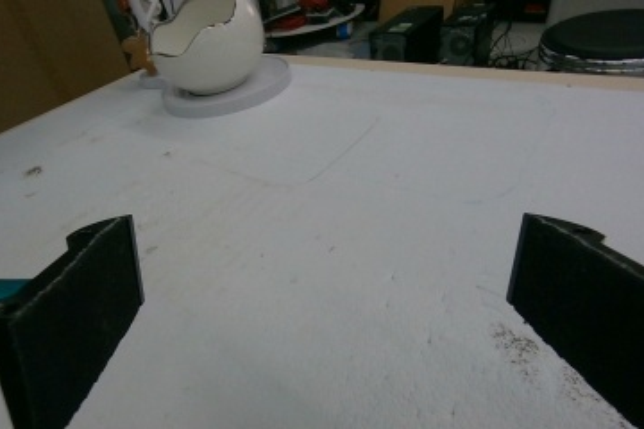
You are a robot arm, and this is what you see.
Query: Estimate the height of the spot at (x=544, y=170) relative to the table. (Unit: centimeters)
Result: It's 0 centimetres up.
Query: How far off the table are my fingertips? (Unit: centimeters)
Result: I'd estimate 9 centimetres.
